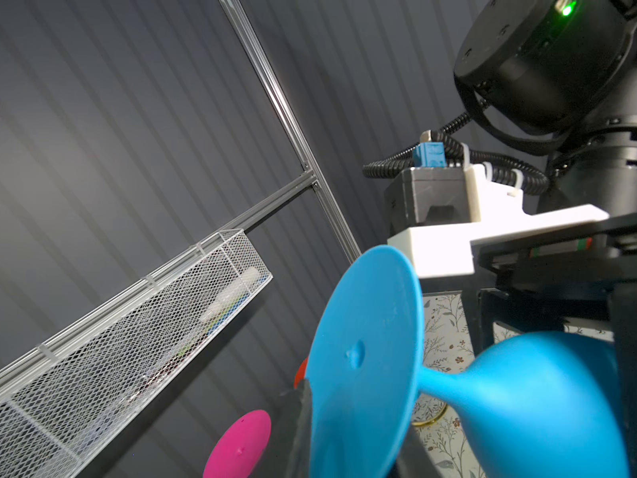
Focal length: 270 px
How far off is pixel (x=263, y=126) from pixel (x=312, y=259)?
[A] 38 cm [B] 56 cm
[A] 38 cm
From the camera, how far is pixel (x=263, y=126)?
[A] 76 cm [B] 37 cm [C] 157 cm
[A] 76 cm
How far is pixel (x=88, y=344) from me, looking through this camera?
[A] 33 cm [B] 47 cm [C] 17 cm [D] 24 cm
[A] 33 cm
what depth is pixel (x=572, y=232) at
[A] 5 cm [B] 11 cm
[B] 11 cm
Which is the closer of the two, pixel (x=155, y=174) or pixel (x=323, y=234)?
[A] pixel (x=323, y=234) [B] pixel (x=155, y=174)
[B] pixel (x=155, y=174)
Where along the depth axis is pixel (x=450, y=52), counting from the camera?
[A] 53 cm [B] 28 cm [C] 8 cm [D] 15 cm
[A] 53 cm
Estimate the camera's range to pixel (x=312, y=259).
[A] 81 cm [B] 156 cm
[A] 81 cm
